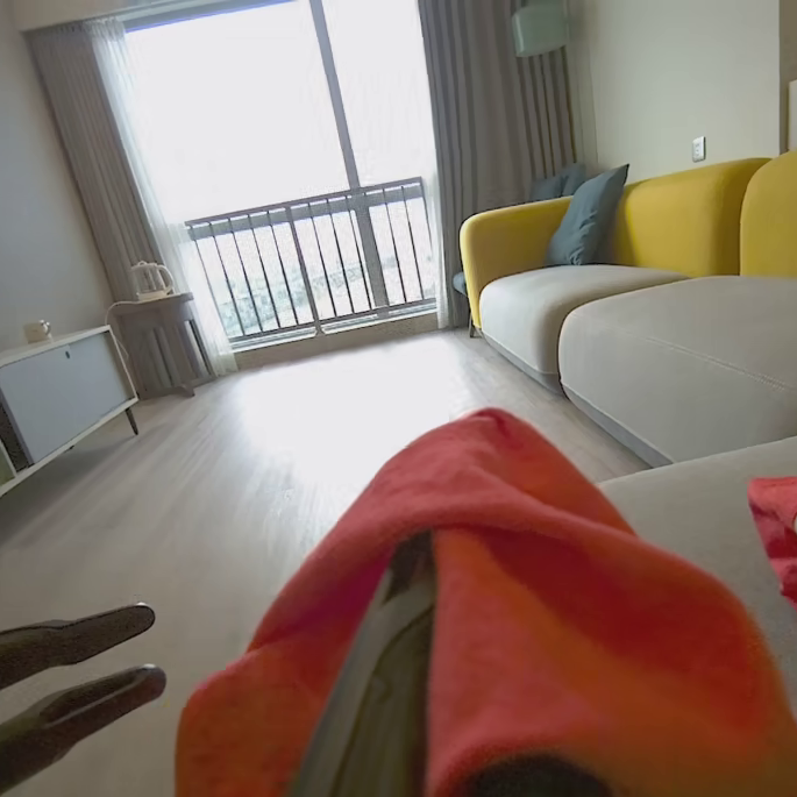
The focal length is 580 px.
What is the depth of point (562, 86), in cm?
327.4
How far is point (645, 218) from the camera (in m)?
2.076
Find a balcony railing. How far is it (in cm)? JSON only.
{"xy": [317, 263], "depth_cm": 363.0}
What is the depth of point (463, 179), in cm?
339.0
